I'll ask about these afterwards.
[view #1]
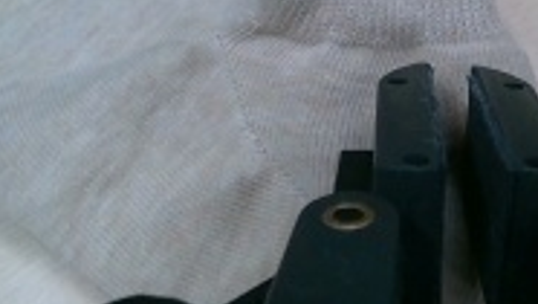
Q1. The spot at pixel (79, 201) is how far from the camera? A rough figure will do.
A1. About 4 inches.

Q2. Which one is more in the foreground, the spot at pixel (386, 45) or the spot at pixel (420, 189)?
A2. The spot at pixel (420, 189).

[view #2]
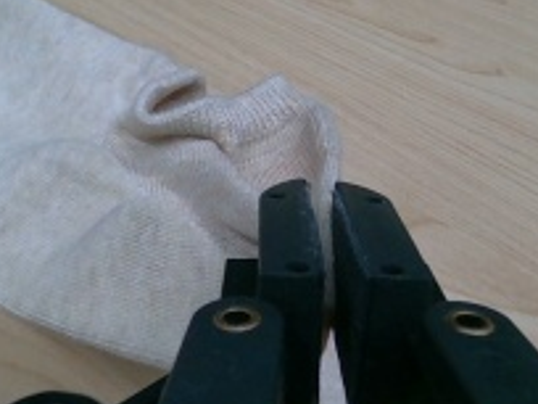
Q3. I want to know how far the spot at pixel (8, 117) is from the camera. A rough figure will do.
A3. About 5 inches.

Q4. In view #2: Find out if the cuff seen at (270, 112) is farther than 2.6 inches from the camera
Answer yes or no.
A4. Yes.

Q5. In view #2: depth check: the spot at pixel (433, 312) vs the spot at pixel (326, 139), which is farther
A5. The spot at pixel (326, 139).

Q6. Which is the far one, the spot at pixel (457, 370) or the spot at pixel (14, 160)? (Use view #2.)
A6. The spot at pixel (14, 160).

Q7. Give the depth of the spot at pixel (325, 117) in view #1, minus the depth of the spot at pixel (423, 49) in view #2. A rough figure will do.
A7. -6 inches.

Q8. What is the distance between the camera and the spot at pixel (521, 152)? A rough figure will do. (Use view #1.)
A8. About 3 inches.

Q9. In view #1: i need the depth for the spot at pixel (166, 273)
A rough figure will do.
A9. About 4 inches.

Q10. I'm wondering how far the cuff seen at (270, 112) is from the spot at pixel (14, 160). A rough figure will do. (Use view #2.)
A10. About 2 inches.

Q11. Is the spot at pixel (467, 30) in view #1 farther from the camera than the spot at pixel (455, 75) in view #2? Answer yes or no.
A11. No.

